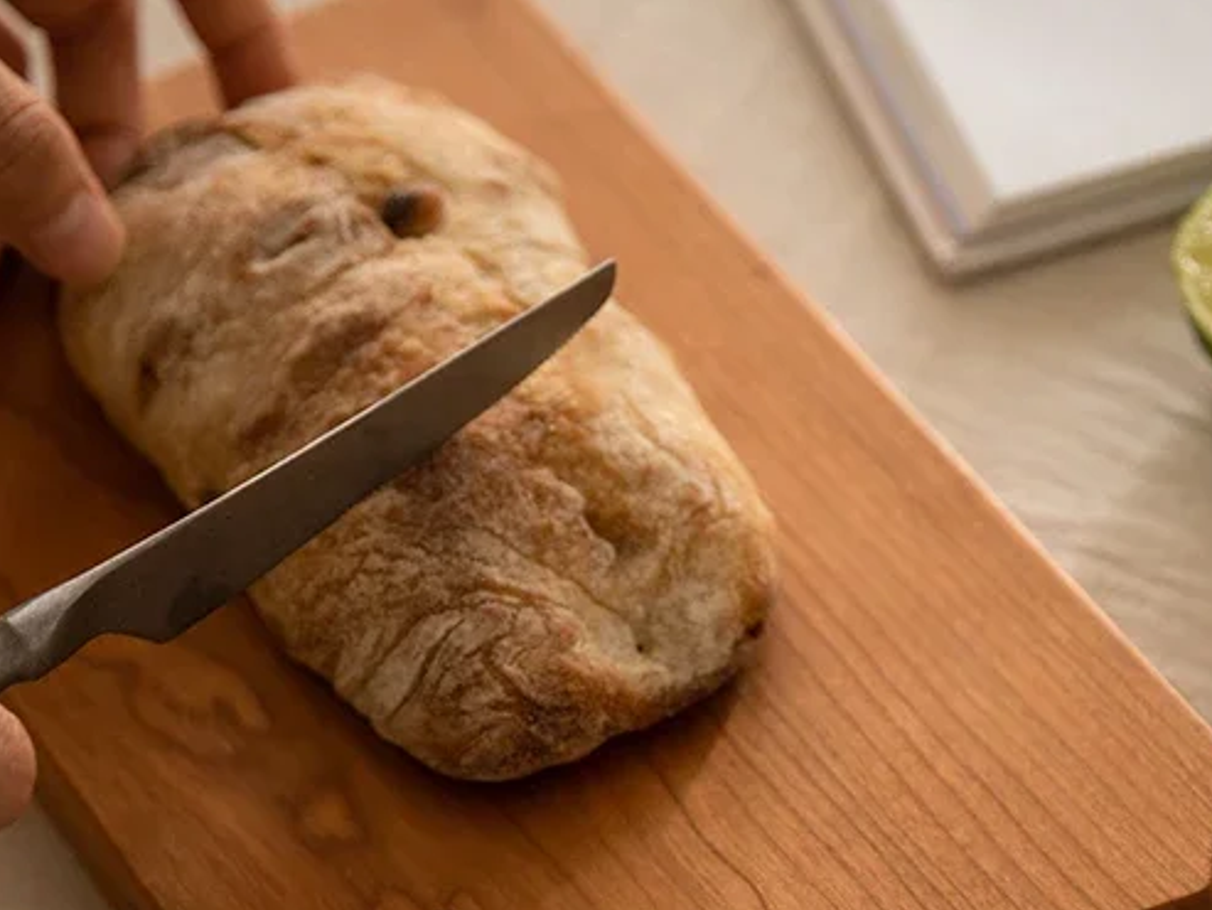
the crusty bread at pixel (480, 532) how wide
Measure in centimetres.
Roughly 7.8 cm.
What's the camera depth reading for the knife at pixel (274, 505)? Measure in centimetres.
Roughly 59.1 cm.
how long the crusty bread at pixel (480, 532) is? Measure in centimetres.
Roughly 12.9 cm.
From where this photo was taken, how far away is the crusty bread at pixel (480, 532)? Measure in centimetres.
Roughly 60.2 cm.
